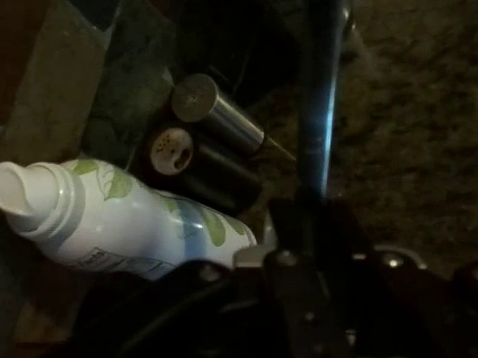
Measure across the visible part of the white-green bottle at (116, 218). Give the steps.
Real size ≈ 4.6 cm
Endpoints: (94, 270), (135, 178)
Apparent size = √((135 − 94)² + (270 − 178)²) = 101 px
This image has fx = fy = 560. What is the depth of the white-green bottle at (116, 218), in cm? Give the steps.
Distance = focal length × real size / apparent size = 560 × 4.6 / 101 = 25.5 cm
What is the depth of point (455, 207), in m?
0.34
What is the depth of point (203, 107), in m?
0.34
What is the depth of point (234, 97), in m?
0.42
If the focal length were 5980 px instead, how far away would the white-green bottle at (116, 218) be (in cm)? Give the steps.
Distance = focal length × real size / apparent size = 5980 × 4.6 / 101 = 272.4 cm
